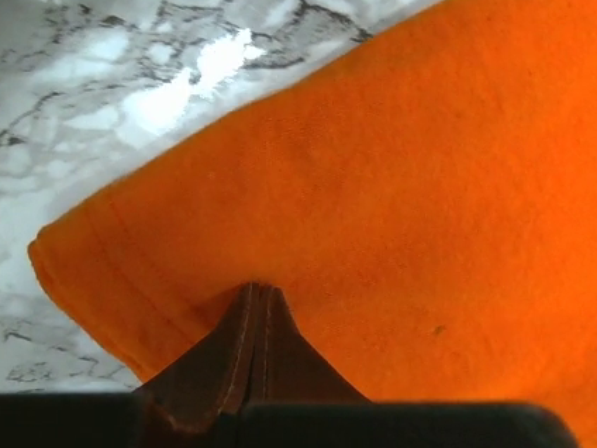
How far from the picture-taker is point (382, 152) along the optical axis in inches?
5.43

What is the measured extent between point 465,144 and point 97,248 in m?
0.10

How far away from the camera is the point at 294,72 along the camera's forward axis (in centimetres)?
13.4

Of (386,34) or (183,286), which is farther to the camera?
(183,286)

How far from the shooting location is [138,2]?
129 mm

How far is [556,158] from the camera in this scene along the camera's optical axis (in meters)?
0.14

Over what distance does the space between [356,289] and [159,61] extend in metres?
0.08

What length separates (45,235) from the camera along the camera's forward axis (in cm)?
14.7

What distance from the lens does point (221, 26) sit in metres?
0.13

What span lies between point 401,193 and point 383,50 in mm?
35

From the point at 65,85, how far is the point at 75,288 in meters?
0.06

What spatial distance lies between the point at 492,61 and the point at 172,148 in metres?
0.08

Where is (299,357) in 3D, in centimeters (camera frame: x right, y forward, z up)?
(0.0, 9.5, -2.3)

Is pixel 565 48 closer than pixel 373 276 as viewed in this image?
Yes

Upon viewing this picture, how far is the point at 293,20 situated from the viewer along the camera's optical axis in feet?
0.43

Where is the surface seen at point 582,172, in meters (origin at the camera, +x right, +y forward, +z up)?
(0.071, 0.139, 0.013)

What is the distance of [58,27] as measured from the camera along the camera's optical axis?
0.13 meters

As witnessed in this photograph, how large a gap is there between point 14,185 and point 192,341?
0.210ft

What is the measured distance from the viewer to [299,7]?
0.13m

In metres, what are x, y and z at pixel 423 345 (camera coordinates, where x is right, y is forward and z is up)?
(0.035, 0.154, -0.034)

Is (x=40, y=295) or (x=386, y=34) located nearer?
(x=386, y=34)
